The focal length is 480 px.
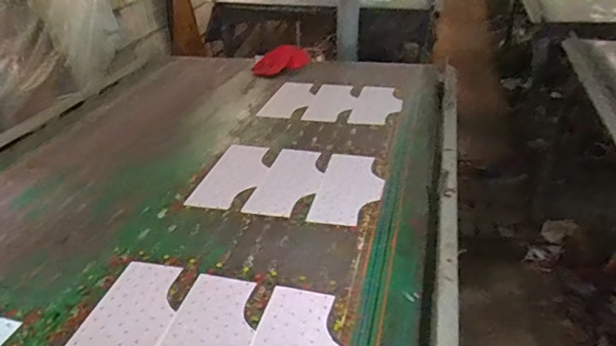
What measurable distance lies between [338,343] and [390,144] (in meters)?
0.685

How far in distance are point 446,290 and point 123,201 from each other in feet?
2.524

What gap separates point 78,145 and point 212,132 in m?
0.421

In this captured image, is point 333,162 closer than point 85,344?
No

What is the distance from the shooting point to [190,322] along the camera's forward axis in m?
0.814

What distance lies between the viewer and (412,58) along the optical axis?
2.513 metres

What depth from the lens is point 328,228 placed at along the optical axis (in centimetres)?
102.5

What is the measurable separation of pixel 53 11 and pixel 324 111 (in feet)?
4.003

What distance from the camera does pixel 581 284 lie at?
209.9 cm

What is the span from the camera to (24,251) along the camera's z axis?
99.5 cm

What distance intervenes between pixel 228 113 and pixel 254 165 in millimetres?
333

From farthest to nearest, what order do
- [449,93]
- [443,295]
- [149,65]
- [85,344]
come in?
[149,65] > [449,93] > [443,295] > [85,344]

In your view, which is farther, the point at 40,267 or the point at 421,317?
the point at 40,267

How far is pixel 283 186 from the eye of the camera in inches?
45.91

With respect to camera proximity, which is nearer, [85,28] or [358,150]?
[358,150]

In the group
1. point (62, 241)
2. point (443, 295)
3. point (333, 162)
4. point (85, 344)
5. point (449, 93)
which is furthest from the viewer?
point (449, 93)

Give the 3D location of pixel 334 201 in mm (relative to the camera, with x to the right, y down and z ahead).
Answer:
(61, 65, 1116)

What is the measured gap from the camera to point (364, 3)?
2.495 m

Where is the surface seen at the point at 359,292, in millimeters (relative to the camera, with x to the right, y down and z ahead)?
(92, 214, 865)

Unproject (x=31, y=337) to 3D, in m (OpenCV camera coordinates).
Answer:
(-0.451, 0.269, 0.791)

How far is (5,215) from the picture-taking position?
3.546ft

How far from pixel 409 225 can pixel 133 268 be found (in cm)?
55.8

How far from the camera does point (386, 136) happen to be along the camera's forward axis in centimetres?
136.4
